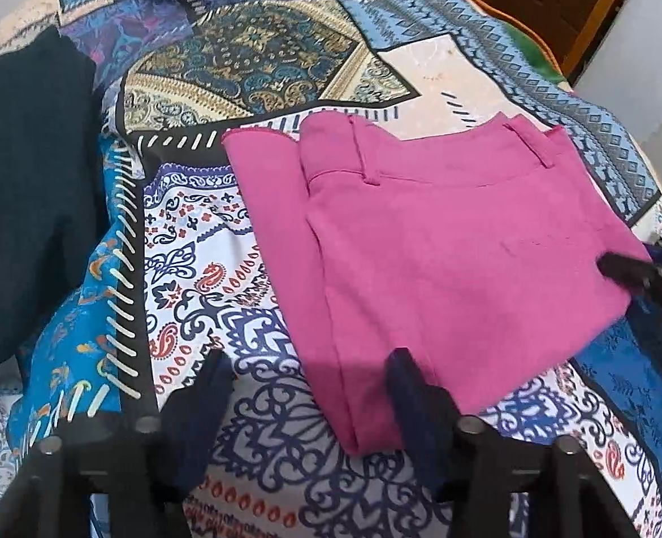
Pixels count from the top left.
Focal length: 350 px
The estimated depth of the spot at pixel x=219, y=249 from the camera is 16.6 centimeters.
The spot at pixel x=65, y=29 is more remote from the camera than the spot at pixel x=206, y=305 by 15.3 centimeters.
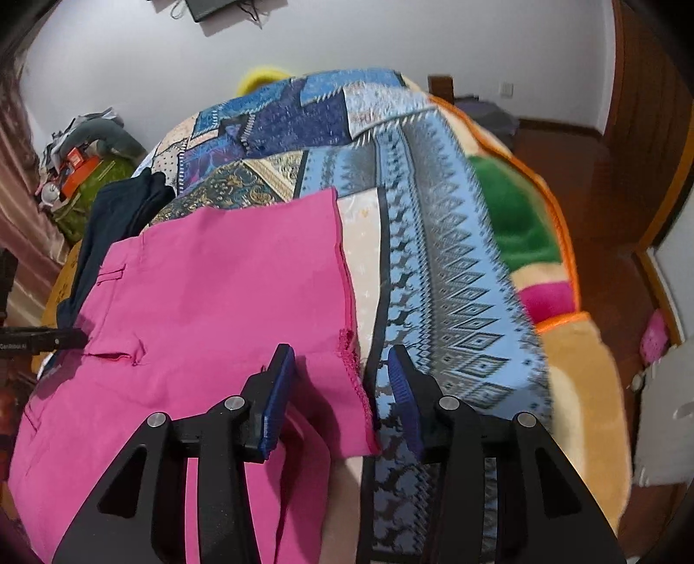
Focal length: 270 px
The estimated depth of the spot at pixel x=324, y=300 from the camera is 18.1 centimeters.
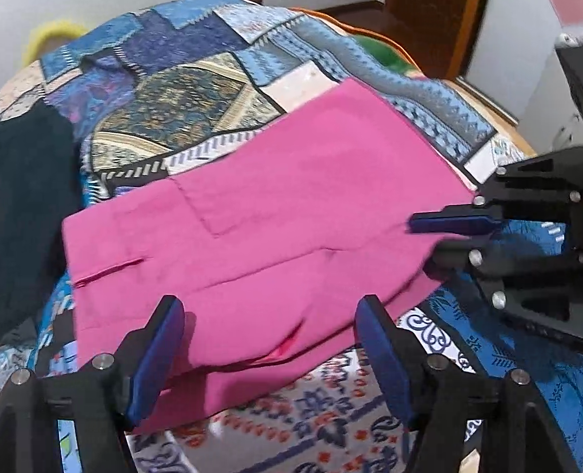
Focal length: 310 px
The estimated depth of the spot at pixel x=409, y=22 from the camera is 168.4 centimeters.
